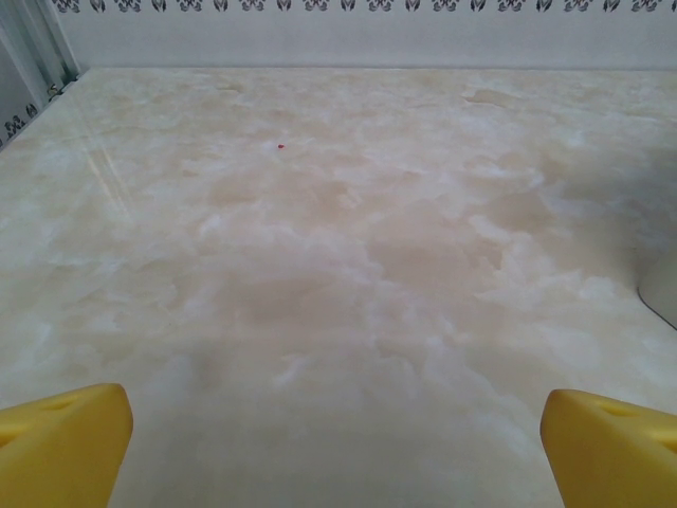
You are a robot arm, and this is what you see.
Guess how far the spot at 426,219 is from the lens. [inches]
9.4 in from the camera.
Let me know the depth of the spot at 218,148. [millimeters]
I'd estimate 293 mm.
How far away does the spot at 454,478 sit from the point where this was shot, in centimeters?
The camera is 14.5 cm from the spot at 454,478.
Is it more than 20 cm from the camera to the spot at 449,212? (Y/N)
Y
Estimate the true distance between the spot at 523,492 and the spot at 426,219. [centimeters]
approx 14.1 cm
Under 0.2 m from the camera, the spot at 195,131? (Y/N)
N
